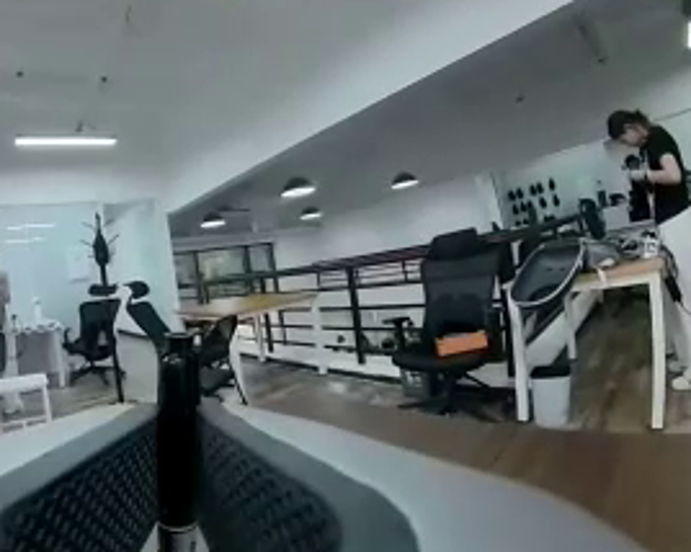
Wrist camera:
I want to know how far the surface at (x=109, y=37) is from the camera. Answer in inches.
Somewhere near 113.7 inches.
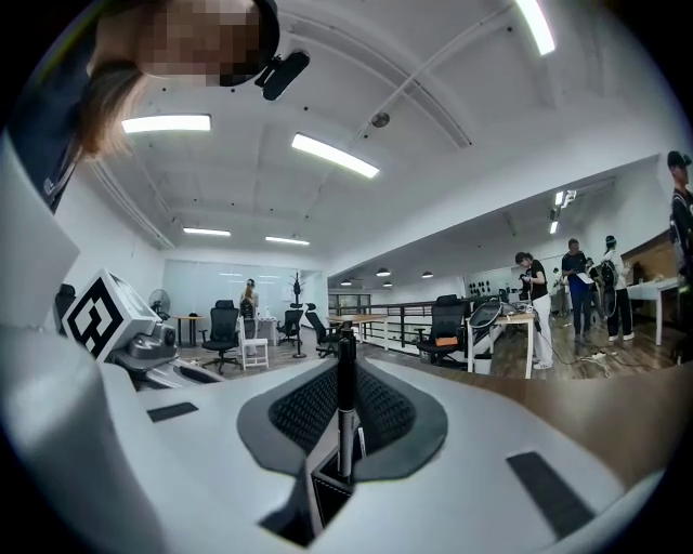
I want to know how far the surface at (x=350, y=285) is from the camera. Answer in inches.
Somewhere near 215.2 inches.
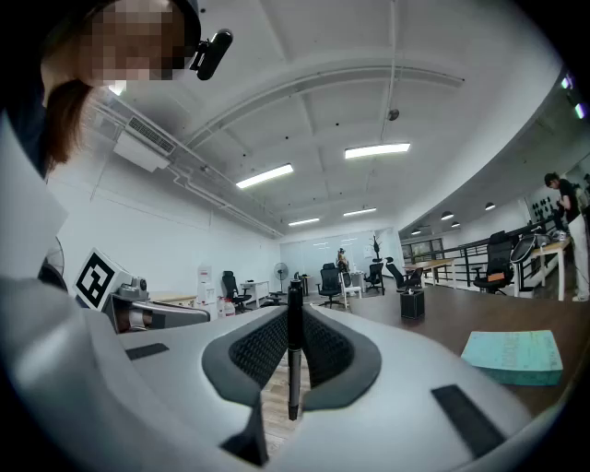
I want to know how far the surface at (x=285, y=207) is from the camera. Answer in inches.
Somewhere near 225.3 inches.
